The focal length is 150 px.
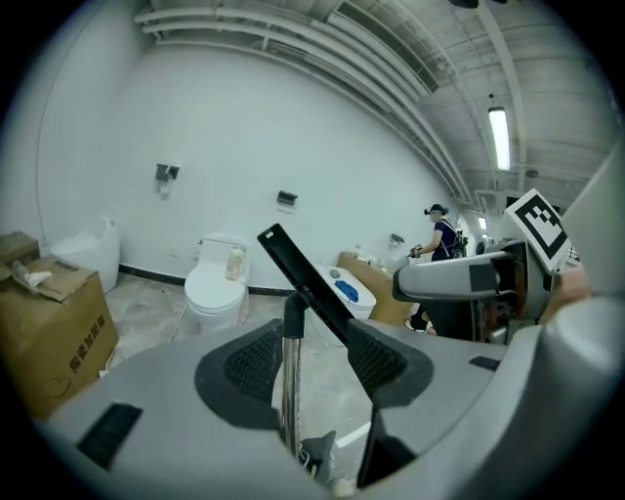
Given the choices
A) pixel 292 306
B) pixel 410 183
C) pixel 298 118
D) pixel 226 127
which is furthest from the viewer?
pixel 410 183

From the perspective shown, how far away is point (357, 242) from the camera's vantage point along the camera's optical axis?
71.12 inches

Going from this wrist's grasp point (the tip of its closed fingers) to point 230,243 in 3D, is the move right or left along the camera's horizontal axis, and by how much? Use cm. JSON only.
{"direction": "left", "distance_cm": 63.0}

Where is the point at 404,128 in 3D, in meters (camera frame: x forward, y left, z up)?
(1.558, -1.270, 1.700)

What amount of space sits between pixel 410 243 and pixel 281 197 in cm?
221.6

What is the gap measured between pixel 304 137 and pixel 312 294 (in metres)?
1.518

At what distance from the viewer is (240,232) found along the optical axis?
127.1 centimetres

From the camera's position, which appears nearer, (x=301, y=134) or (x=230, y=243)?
(x=230, y=243)

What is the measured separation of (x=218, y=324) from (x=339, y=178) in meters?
1.624

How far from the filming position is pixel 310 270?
24.4cm

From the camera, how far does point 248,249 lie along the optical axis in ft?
3.509

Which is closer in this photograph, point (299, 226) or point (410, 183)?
point (299, 226)

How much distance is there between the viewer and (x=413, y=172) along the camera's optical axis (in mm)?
1898

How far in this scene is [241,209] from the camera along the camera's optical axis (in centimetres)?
121.9

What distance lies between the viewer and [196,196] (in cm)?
103.4

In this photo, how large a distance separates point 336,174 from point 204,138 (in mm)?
1297

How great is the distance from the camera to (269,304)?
139.3 centimetres

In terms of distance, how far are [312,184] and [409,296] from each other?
1.454 meters

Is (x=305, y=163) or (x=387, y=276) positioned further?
(x=305, y=163)

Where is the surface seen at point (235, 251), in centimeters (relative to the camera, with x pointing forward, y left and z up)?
(77.6, 44.7, -1.9)

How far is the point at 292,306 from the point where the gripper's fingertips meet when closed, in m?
0.142

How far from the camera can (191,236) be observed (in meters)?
1.103

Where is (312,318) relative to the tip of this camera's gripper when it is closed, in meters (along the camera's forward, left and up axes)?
(1.203, 0.027, -0.614)

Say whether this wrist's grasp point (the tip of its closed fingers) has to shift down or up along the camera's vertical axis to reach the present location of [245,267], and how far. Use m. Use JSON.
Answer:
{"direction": "down", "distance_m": 0.089}

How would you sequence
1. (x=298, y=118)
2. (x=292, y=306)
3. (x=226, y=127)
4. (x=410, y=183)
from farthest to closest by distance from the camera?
(x=410, y=183)
(x=298, y=118)
(x=226, y=127)
(x=292, y=306)

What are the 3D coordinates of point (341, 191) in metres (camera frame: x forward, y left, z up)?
(1.532, -0.285, 0.611)

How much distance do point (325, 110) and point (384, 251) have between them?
6.328 feet
